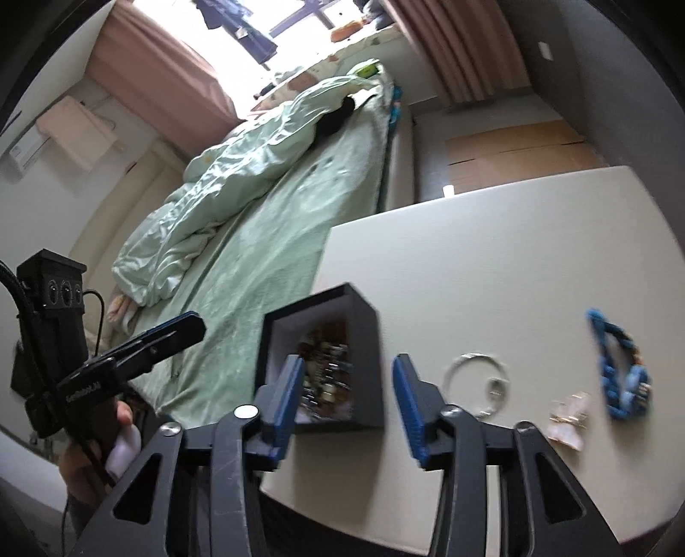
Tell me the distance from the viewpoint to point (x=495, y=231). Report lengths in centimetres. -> Around 23 centimetres.
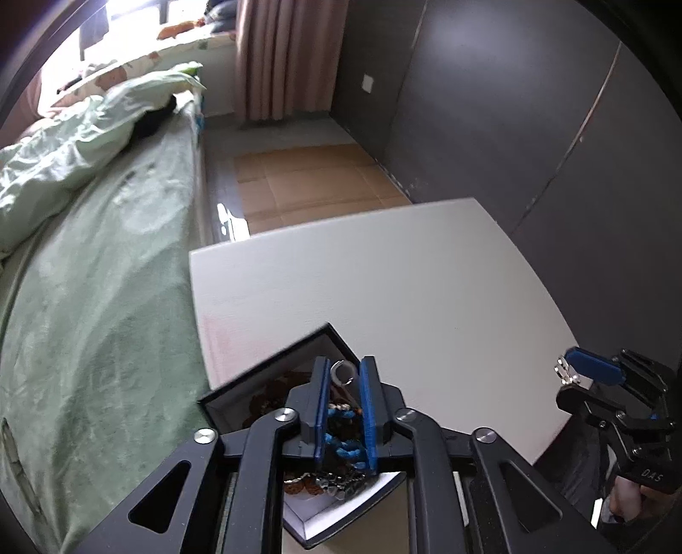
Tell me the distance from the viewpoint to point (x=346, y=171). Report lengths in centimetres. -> Around 111 centimetres.
